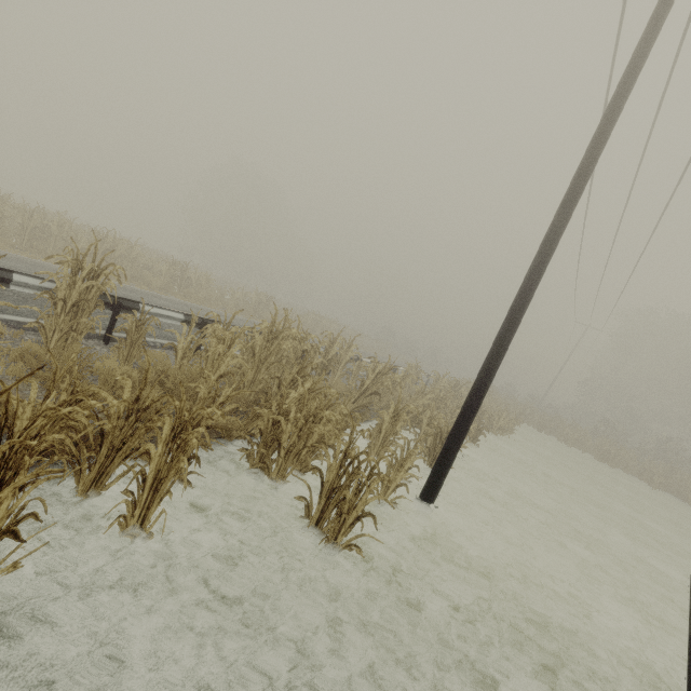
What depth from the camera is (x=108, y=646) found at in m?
2.53

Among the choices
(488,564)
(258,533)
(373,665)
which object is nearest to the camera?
(373,665)

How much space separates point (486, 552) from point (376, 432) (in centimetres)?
325

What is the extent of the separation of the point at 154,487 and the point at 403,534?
4116mm

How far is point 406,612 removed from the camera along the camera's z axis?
408 centimetres

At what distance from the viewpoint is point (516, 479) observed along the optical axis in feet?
42.0

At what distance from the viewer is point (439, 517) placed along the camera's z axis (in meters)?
6.96

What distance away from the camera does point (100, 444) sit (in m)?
3.37

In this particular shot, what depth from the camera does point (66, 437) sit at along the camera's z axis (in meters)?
2.58

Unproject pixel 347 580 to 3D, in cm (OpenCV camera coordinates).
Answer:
(2, 284, 418)

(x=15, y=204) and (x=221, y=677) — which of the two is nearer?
(x=221, y=677)

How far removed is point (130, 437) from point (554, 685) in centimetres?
545

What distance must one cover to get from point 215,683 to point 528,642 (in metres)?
4.06

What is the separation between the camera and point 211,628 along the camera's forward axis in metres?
2.95

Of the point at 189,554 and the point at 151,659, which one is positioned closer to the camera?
the point at 151,659

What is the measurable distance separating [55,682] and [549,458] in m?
23.8

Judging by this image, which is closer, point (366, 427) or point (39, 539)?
point (39, 539)

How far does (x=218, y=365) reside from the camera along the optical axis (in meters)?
5.32

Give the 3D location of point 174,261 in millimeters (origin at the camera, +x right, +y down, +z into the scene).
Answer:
(-9279, -4537, 18734)

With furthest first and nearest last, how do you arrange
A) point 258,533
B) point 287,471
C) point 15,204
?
point 15,204 → point 287,471 → point 258,533

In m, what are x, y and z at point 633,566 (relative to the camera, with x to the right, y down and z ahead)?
(7.54, 5.79, 9.05)

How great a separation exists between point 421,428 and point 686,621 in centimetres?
649
